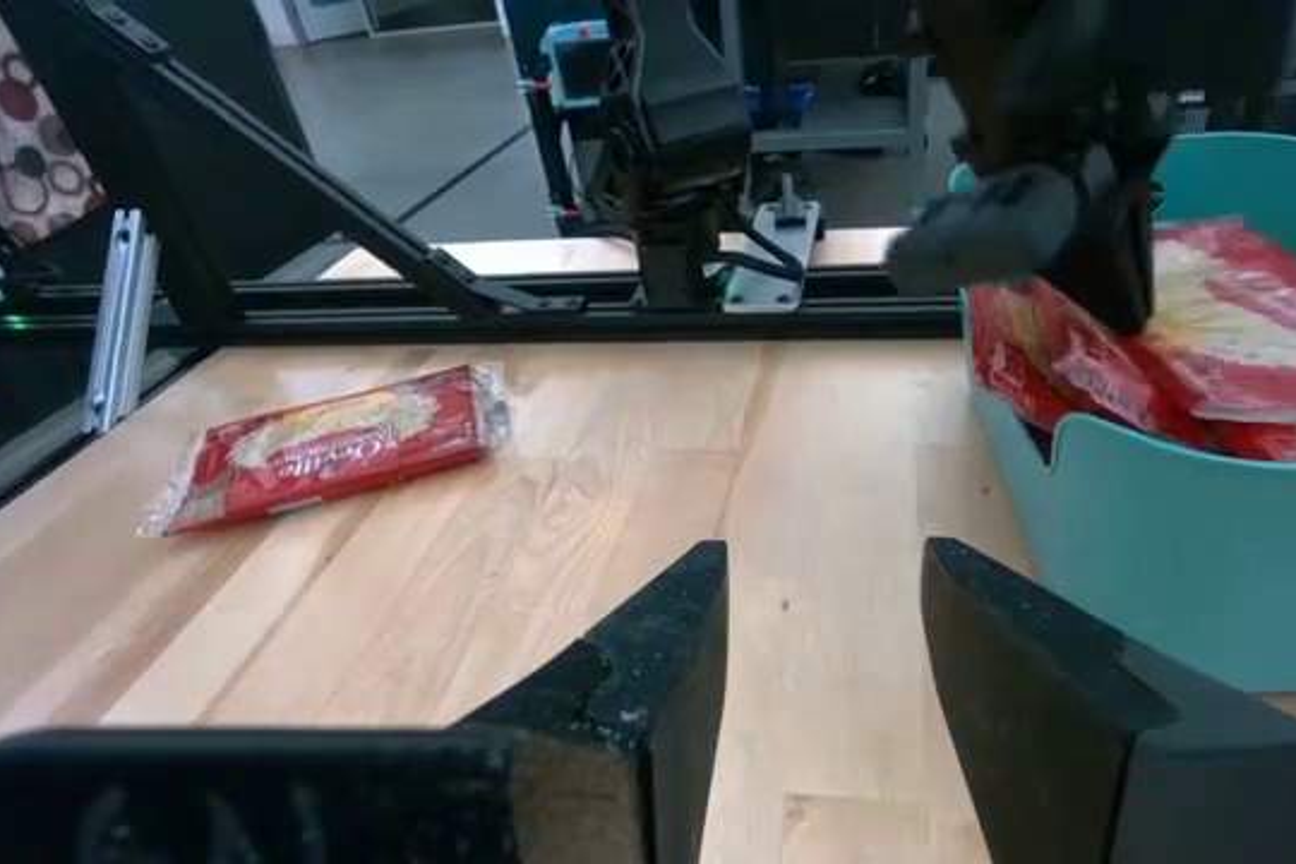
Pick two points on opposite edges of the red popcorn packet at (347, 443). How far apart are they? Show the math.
Real size ≈ 19.4 cm
Endpoints: (162, 492), (506, 402)
Apparent size = √((506 - 162)² + (492 - 402)²) = 356 px
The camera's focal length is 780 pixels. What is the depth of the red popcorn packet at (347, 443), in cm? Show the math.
Distance = focal length × real size / apparent size = 780 × 19.4 / 356 = 42.5 cm
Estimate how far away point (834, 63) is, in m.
2.991
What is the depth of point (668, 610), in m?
0.080
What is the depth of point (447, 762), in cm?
3.4
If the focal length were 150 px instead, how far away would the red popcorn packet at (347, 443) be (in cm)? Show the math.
Distance = focal length × real size / apparent size = 150 × 19.4 / 356 = 8.2 cm
